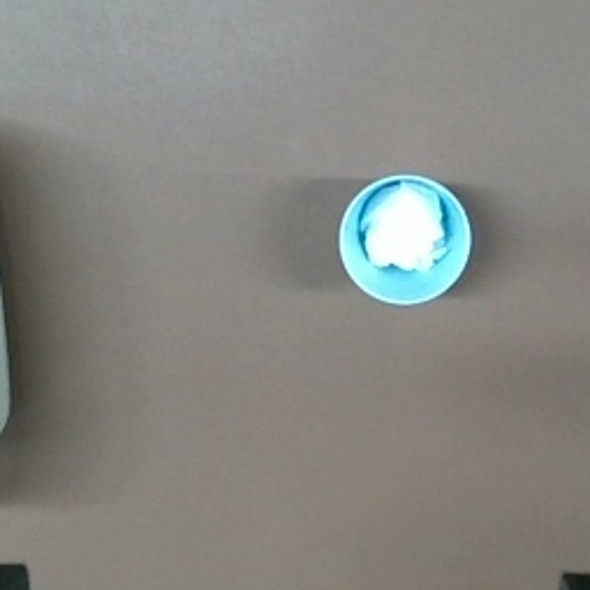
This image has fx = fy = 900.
In terms of width, is the white tissue at (403, 237) smaller than 2 centimeters? Return a boolean. -> false
left or right: which way must the white tissue at (403, 237) shift to be centred horizontally in the frame? -> left
